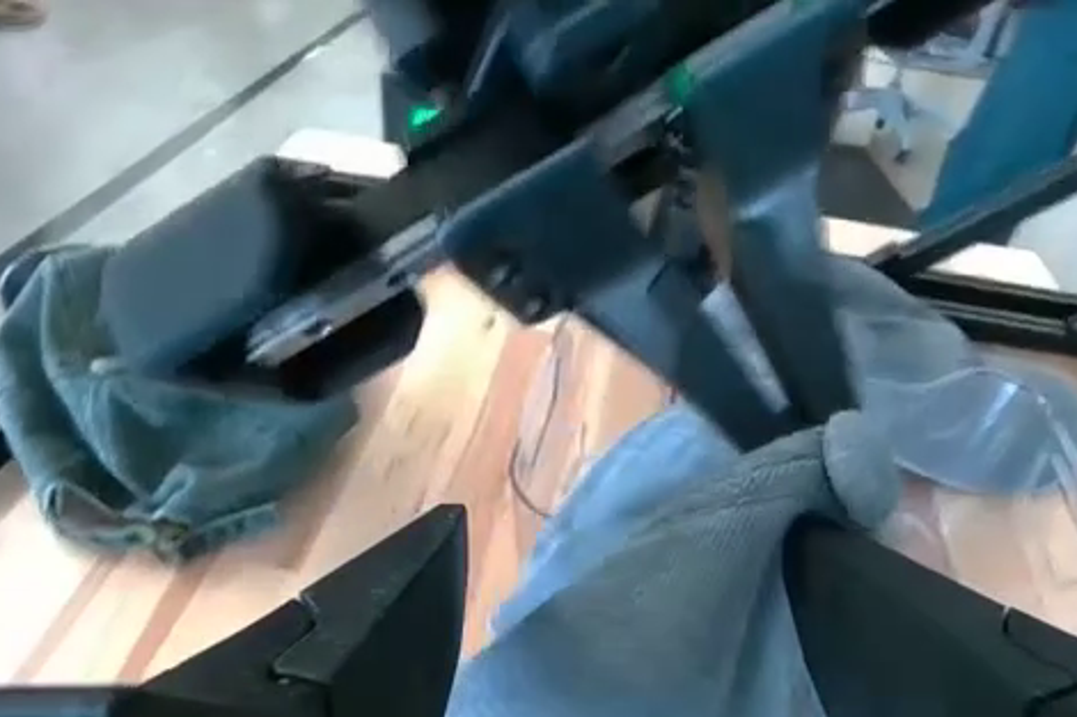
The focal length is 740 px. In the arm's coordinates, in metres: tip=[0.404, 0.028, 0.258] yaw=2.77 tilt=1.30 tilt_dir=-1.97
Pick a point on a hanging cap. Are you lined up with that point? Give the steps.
Hanging cap: at (688, 599)
Where the gripper would land if lowered vertically: (643, 564)
Offset right in the image ≈ 0.007 m
Offset up in the image ≈ -0.004 m
Image right, in the arm's axes = (cos(yaw), sin(yaw)) = (cos(2.77), sin(2.77)) = (-0.932, 0.363)
Image up, in the arm's axes = (-sin(yaw), cos(yaw)) = (-0.363, -0.932)
Move = offset right · image right + offset up · image up = 0.007 · (-0.932, 0.363) + (-0.004) · (-0.363, -0.932) = (-0.005, 0.006) m
Goal = tip + move = (0.404, 0.028) + (-0.005, 0.006) = (0.399, 0.034) m
Length of the move = √((-0.005)² + 0.006²) = 0.008 m
Lined up (within 0.02 m)? 0.008 < 0.02, so yes
